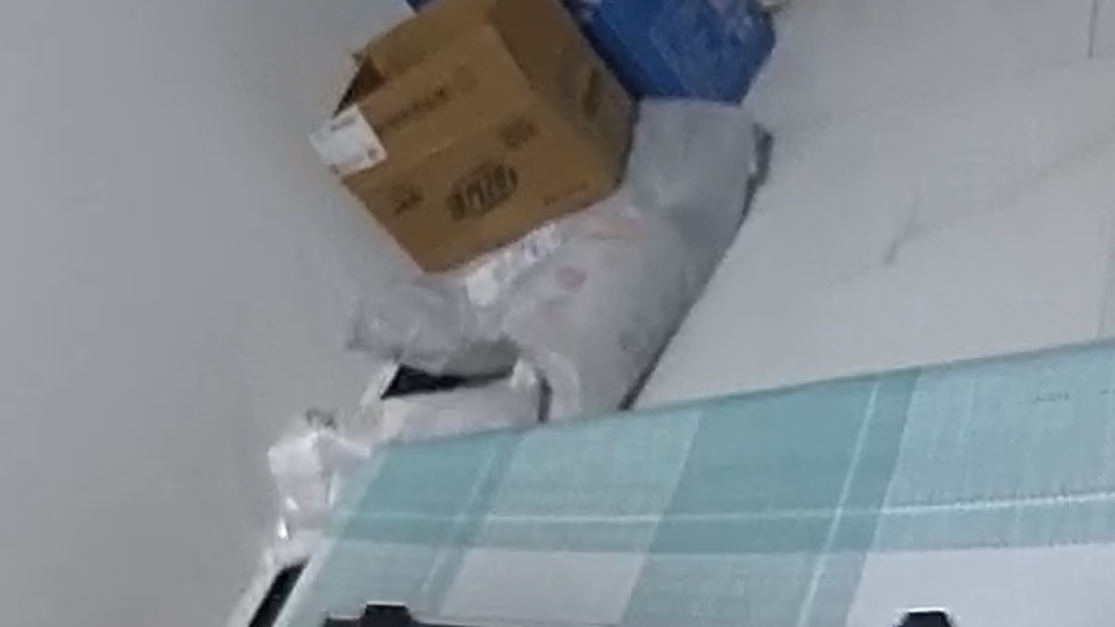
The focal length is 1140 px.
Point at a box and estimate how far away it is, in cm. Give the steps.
Pixel: (483, 116)
Edges: (364, 202), (590, 48)
Size in the image = sqrt((590 - 364)**2 + (202 - 48)**2) = 273 px
Physical size ~ 28.9 cm
Depth = focal length * physical size / size in the image = 1140 * 28.9 / 273 = 120.7 cm
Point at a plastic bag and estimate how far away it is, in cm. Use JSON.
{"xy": [595, 288], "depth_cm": 108.4}
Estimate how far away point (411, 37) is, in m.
1.18
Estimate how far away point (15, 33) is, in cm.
95.4
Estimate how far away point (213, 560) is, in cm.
108.3
